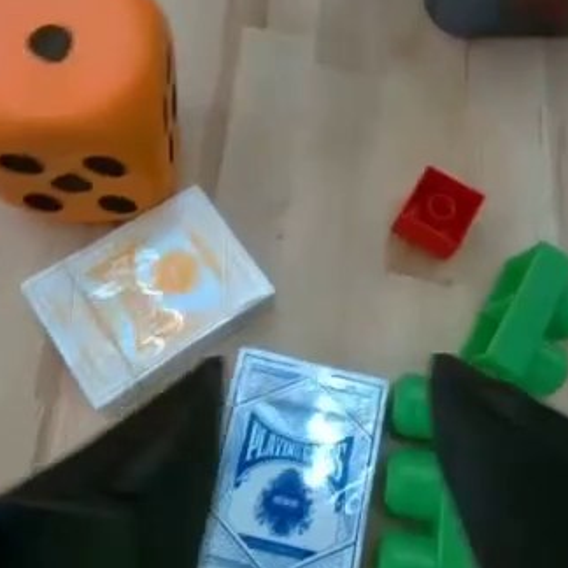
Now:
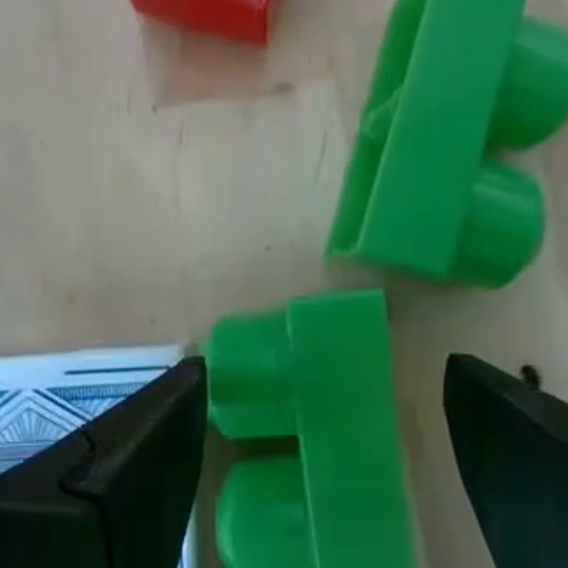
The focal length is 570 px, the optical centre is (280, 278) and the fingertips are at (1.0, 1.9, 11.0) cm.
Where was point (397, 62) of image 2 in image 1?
[508, 286]
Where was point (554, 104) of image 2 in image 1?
out of view
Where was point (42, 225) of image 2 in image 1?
[319, 309]
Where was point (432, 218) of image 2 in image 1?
[520, 352]
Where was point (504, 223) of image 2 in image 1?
[550, 366]
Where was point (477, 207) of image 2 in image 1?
[539, 356]
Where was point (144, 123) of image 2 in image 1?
[378, 278]
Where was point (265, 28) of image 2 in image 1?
[450, 254]
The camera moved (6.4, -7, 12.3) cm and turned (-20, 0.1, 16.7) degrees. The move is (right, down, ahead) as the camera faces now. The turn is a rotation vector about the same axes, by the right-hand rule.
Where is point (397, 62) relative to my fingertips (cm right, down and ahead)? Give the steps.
Match in image 1: (508, 286)
Lens distortion: small
Corrected for the turn = (508, 286) rotated by (20, -0.1, -16.7) degrees = (487, 9)
Shift in x = 487 - 397 = 90 px
Pixels from centre = 487 - 280 = 207 px
Depth = (focal length * move right - pixels from centre * move ahead) / shift = (570 * 6.4 - 207 * 12.3) / 90 = (3648 - 2546.1) / 90 = 1101.9 / 90 = 12.2 cm
Right of the camera = (x - centre x) * depth / focal length = (397 - 280) * 12.2 / 570 = 2.5 cm
Down from the camera = (y - centre y) * depth / focal length = (62 - 278) * 12.2 / 570 = -4.6 cm
From the fingertips = (right, down, depth) - fingertips = (2.5, -4.6, 12.2) - (1.0, 1.9, 11.0) = (1.5, -6.5, 1.2) cm
Between the fingers? no
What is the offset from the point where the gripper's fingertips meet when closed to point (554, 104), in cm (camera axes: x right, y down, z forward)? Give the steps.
Match in image 1: out of view, so can't triangulate
Estimated depth ≈ 11.2 cm
Right of the camera = (x - centre x) * depth / focal length = (554 - 280) * 11.2 / 570 = 5.4 cm
Down from the camera = (y - centre y) * depth / focal length = (104 - 278) * 11.2 / 570 = -3.4 cm
From the fingertips = (right, down, depth) - fingertips = (5.4, -3.4, 11.2) - (1.0, 1.9, 11.0) = (4.4, -5.3, 0.2) cm
Between the fingers? no
